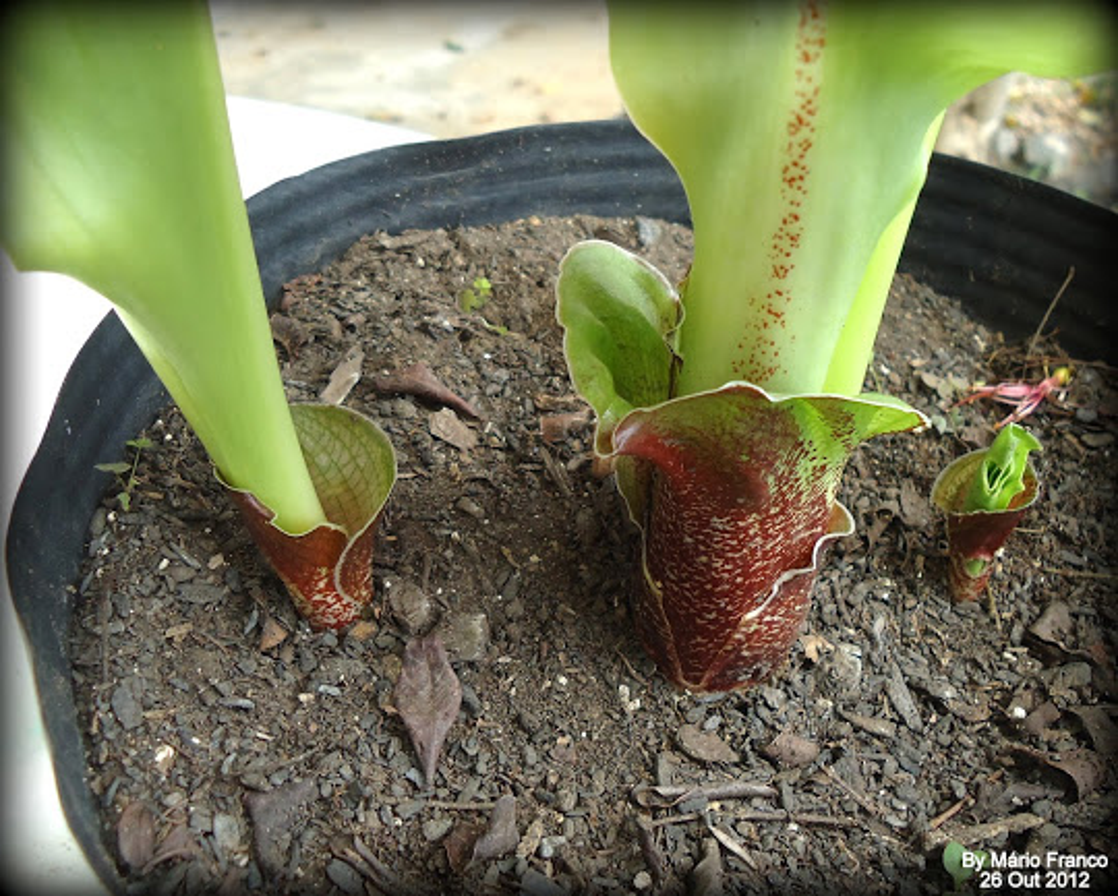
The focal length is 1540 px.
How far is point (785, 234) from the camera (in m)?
0.297
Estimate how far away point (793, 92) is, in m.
0.281
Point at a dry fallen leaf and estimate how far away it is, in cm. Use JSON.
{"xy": [427, 698], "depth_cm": 37.7}
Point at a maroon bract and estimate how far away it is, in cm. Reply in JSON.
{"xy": [736, 522], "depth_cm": 34.0}
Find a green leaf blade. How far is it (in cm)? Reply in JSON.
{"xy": [615, 332], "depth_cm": 34.9}
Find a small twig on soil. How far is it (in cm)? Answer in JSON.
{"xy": [760, 818], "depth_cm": 36.9}
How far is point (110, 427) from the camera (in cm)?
40.8
